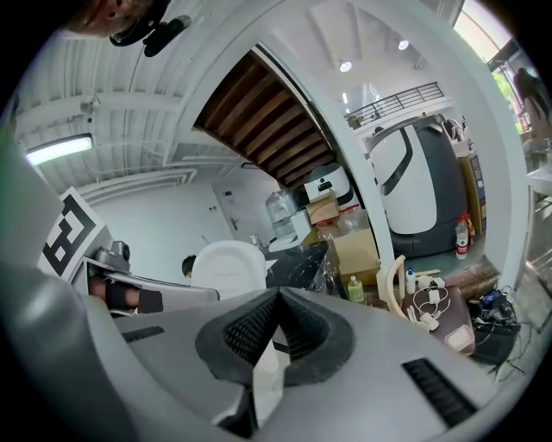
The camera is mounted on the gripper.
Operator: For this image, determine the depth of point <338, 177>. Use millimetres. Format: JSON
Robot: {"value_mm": 1374}
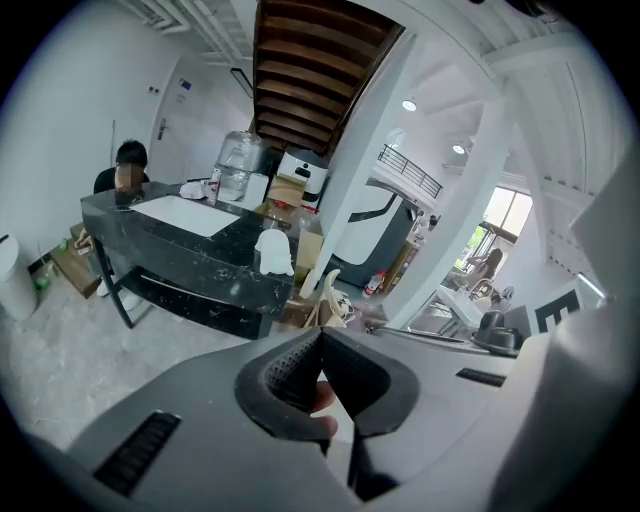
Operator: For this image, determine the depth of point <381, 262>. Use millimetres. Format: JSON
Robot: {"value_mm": 1471}
